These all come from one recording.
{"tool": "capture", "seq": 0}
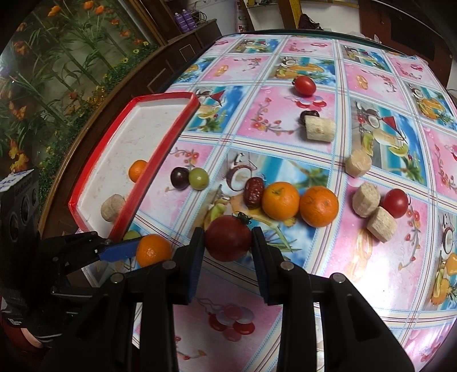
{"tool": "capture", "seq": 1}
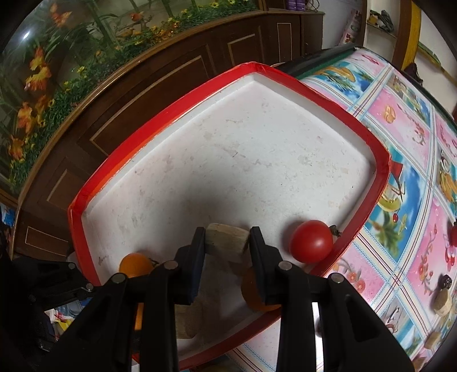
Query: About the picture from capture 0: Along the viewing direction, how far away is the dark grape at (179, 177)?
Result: The depth is 20.3 cm.
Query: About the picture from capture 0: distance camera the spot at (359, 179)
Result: It's about 14.8 cm away.
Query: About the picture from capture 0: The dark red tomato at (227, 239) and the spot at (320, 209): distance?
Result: 8.0 cm or so.
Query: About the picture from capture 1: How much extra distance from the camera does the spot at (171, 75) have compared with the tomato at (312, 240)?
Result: Something like 58.1 cm.
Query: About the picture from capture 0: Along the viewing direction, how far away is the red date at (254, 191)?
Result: Around 16.6 cm.
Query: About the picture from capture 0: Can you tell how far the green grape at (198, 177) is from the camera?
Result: It's 19.5 cm away.
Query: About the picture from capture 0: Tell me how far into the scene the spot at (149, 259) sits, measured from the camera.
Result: It's 13.2 cm away.
